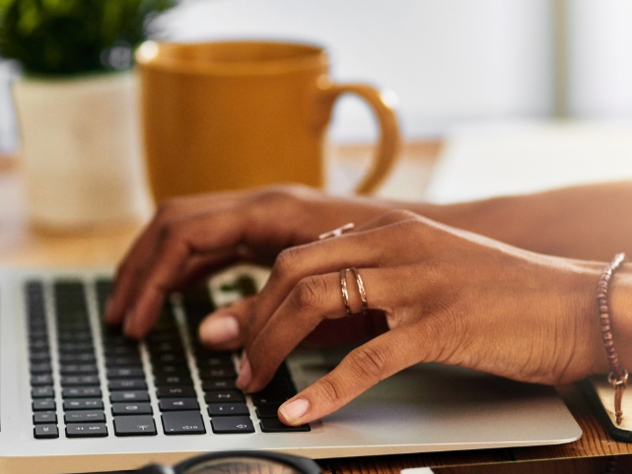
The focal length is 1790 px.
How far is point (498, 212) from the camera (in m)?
0.801
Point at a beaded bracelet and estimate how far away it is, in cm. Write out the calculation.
Pixel: (607, 335)
Edges: (613, 256), (618, 424)
Span in pixels = √((618 - 613)² + (424 - 256)²) = 168 px
Actual span ≈ 6.2 cm
Depth = focal length · actual span / span in pixels = 1790 · 6.2 / 168 = 66.1 cm
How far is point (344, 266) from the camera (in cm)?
67.7
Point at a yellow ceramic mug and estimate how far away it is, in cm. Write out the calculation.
Pixel: (245, 115)
Edges: (141, 108), (399, 127)
Span in pixels = √((399 - 141)² + (127 - 108)²) = 259 px
Actual span ≈ 13.1 cm
Depth = focal length · actual span / span in pixels = 1790 · 13.1 / 259 = 90.5 cm
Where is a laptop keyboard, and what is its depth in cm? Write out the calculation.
Pixel: (136, 372)
Edges: (28, 344), (307, 427)
Span in pixels = √((307 - 28)² + (427 - 344)²) = 291 px
Actual span ≈ 11.2 cm
Depth = focal length · actual span / span in pixels = 1790 · 11.2 / 291 = 68.9 cm
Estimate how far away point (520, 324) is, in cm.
66.4
